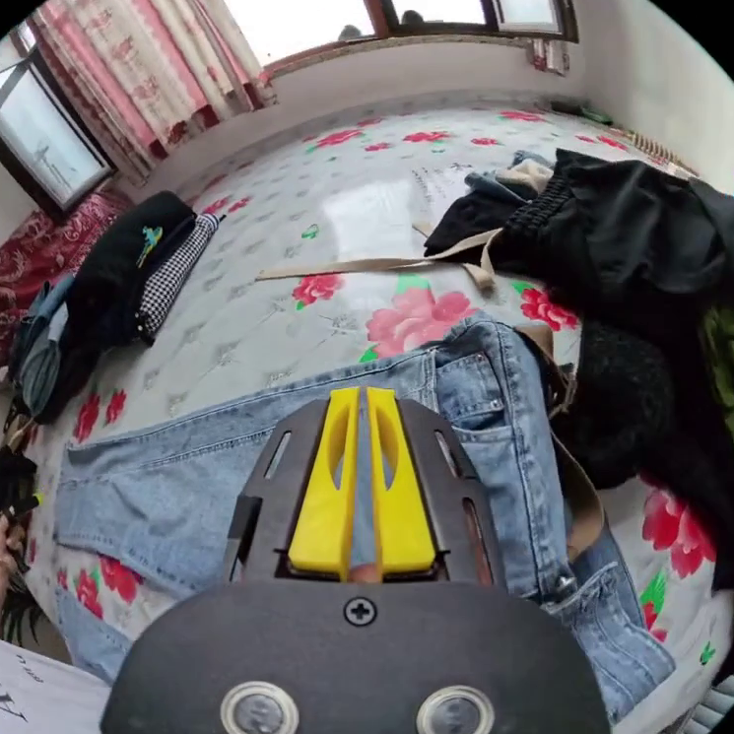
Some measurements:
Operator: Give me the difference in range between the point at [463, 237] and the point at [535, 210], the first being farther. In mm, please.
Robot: approximately 81 mm
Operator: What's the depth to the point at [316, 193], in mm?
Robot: approximately 687 mm
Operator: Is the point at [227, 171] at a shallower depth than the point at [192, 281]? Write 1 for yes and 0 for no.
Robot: 0
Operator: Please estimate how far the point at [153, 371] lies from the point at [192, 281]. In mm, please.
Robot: approximately 275 mm
